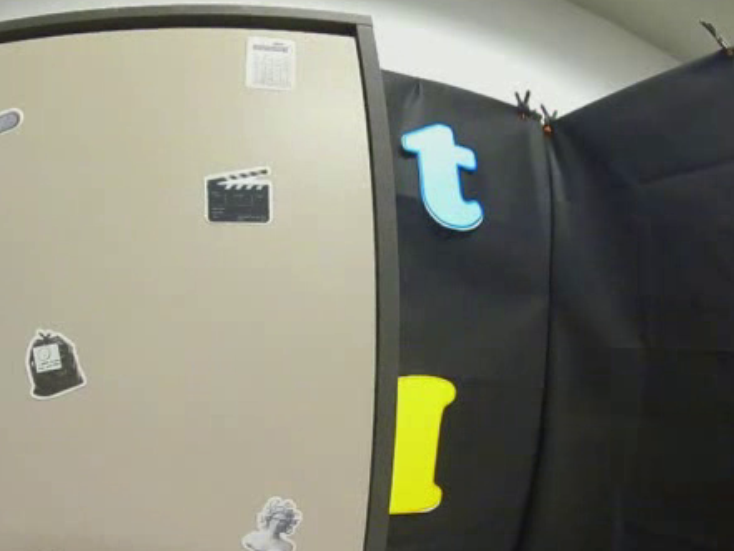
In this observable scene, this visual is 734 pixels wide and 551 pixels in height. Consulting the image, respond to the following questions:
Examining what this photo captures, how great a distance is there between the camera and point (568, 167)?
120.3 cm

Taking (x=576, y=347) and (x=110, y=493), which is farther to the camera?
(x=576, y=347)

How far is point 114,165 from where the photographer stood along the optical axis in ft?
1.114

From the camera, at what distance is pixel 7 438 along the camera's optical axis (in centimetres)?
27.1

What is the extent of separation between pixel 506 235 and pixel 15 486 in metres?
1.077

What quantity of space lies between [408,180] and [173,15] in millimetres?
756

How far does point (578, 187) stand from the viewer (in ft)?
3.815

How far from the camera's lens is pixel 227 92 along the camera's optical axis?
1.252 feet

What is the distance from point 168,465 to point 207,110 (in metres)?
0.291

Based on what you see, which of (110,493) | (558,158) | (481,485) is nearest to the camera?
(110,493)

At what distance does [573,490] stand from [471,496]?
224 millimetres

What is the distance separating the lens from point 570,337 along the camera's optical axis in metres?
1.104

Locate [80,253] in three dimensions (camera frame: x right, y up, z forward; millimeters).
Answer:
(-186, 22, 317)

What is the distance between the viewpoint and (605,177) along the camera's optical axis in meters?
1.086

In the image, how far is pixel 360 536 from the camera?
1.118ft

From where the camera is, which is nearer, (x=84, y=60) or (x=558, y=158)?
(x=84, y=60)

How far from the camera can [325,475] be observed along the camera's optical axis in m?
0.342

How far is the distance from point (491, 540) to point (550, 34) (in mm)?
1602

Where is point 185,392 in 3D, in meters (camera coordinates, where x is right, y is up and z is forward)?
(-0.116, -0.085, 0.321)

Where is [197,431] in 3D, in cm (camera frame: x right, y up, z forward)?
(-10.8, -11.4, 31.8)

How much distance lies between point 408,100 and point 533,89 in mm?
437

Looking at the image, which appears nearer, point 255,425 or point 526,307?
point 255,425

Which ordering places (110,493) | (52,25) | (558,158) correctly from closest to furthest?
(110,493), (52,25), (558,158)
